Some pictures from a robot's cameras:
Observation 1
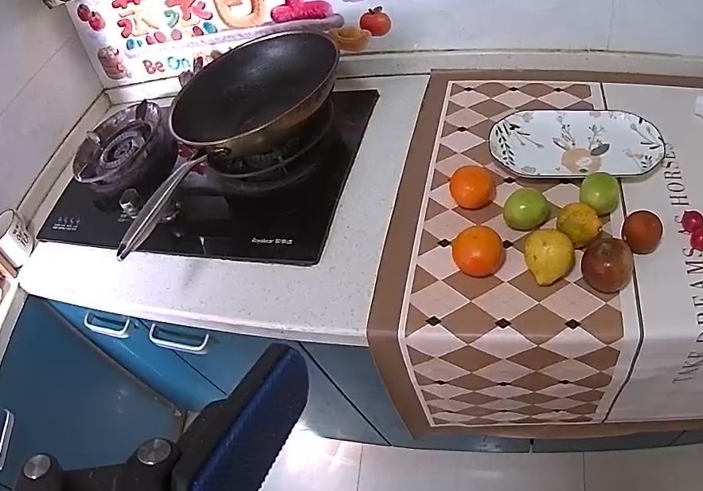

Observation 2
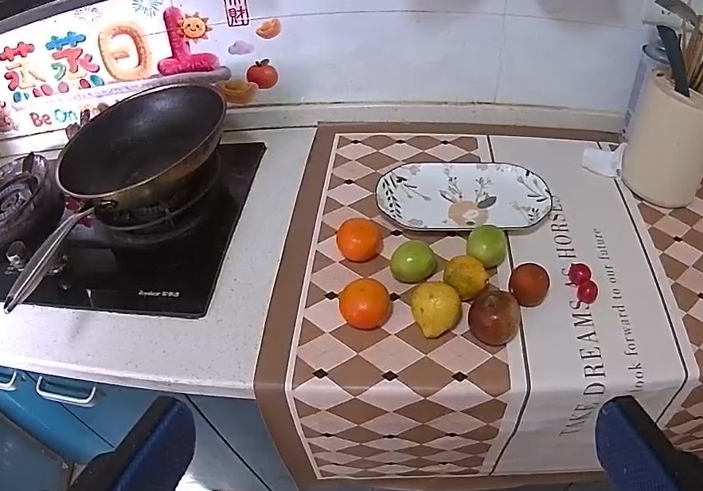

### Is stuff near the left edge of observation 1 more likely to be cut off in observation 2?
yes

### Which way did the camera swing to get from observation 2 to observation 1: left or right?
left

